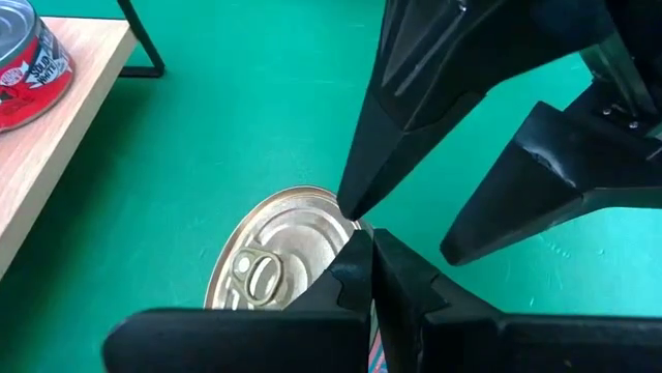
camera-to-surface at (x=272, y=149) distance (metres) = 0.229
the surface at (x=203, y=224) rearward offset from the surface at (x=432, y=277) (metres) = 0.126
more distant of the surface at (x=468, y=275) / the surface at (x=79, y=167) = surface at (x=79, y=167)
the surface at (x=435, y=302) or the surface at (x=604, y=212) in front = surface at (x=435, y=302)
